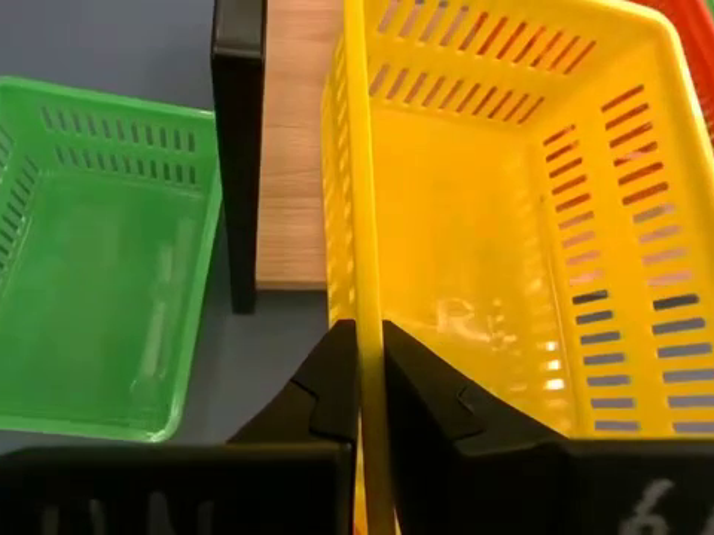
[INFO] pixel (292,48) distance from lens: 273 millimeters
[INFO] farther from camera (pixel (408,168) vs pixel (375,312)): Pixel (408,168)
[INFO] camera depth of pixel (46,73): 277 millimeters
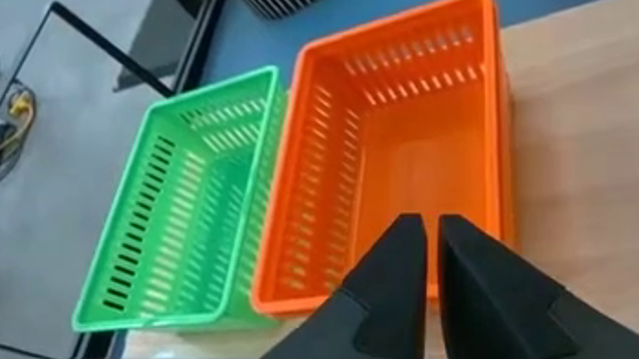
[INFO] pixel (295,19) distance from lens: 541 millimeters
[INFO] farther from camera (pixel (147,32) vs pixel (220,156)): Pixel (147,32)
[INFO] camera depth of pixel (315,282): 294 millimeters
